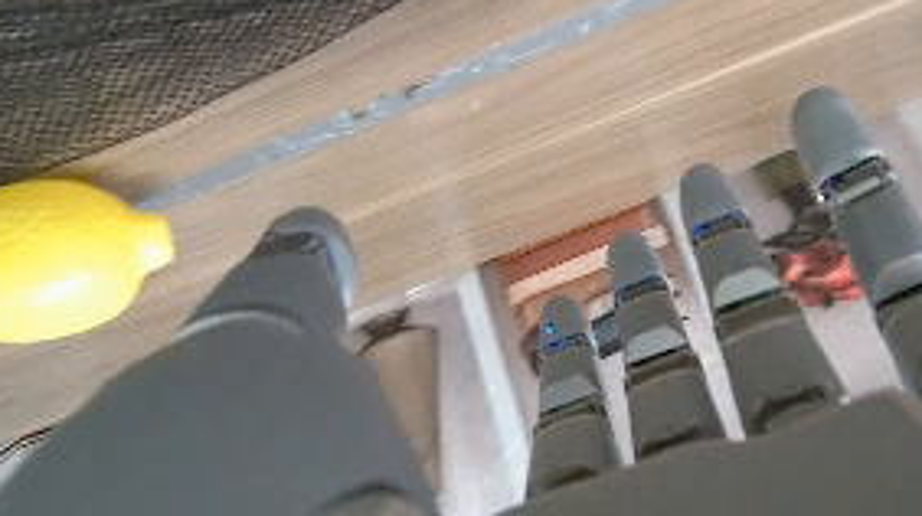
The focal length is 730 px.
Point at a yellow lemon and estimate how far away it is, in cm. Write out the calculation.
Pixel: (31, 262)
Opposite edges: (37, 181), (37, 341)
Size in pixels = 341 - 181 = 160 px
True size ≈ 5.8 cm
Depth = focal length * true size / size in pixels = 730 * 5.8 / 160 = 26.5 cm
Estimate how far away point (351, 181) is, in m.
0.373
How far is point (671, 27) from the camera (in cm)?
33.0
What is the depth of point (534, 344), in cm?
54.2
